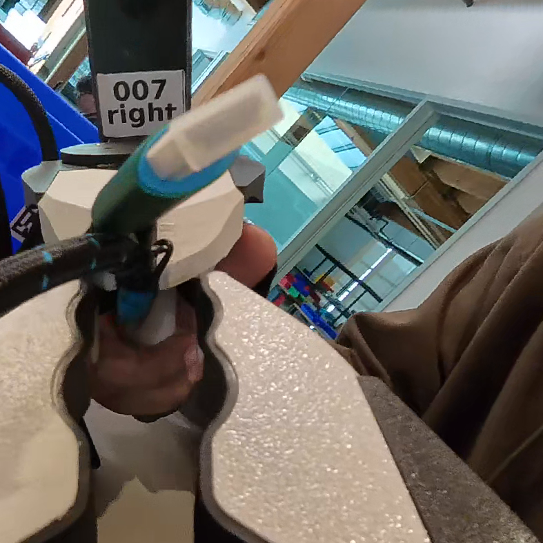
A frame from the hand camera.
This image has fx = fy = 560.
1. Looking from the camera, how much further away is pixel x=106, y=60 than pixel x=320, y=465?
Around 160 millimeters.
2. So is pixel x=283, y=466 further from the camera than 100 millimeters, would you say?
Nope.
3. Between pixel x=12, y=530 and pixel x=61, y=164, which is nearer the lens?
Pixel x=12, y=530.
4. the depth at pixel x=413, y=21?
Around 4135 millimeters.
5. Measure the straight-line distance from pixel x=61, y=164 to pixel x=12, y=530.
Around 184 millimeters.
